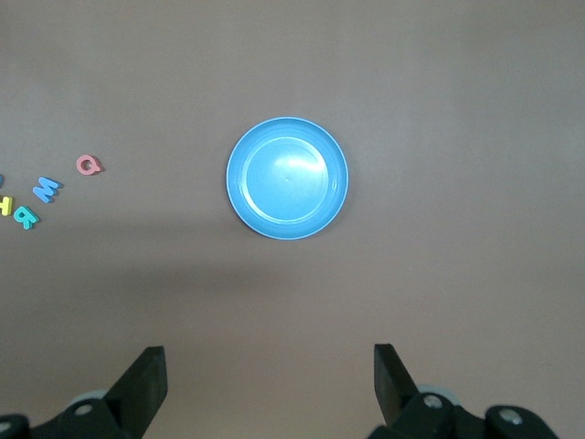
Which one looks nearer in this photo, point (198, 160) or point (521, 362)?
point (198, 160)

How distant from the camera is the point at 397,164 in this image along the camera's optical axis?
1.960 ft

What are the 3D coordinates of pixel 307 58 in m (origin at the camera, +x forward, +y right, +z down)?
(0.575, 0.021, -0.264)

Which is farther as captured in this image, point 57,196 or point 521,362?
point 521,362

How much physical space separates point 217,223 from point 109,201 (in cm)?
18.4

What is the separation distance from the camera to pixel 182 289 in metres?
0.61

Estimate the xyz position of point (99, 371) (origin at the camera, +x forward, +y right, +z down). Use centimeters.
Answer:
(62.2, -34.7, 26.8)

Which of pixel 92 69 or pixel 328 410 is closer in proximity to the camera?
pixel 92 69

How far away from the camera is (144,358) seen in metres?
0.14

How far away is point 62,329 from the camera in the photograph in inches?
24.11

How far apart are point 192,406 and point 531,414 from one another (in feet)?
2.15

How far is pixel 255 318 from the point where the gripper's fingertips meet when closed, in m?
0.47

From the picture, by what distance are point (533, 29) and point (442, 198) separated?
309mm

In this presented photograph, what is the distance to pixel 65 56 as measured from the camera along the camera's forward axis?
563 millimetres

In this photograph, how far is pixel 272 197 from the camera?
594 millimetres

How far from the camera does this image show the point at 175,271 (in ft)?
2.00

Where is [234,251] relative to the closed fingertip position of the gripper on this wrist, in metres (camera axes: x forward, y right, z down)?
(0.443, -0.092, -0.007)

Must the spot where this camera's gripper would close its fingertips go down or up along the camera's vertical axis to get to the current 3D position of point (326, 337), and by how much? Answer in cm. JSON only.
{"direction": "down", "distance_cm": 14.8}

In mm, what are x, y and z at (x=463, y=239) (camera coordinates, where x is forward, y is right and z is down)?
(615, 295, 32)

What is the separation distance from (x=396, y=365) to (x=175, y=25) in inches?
24.15

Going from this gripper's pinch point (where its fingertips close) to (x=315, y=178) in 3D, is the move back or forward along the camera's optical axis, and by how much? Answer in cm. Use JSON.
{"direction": "forward", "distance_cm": 42.8}

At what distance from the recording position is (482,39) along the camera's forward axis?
57.6cm

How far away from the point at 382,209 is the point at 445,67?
0.842ft

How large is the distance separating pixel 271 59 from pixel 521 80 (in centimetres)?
41.7

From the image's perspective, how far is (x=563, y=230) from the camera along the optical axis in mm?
616
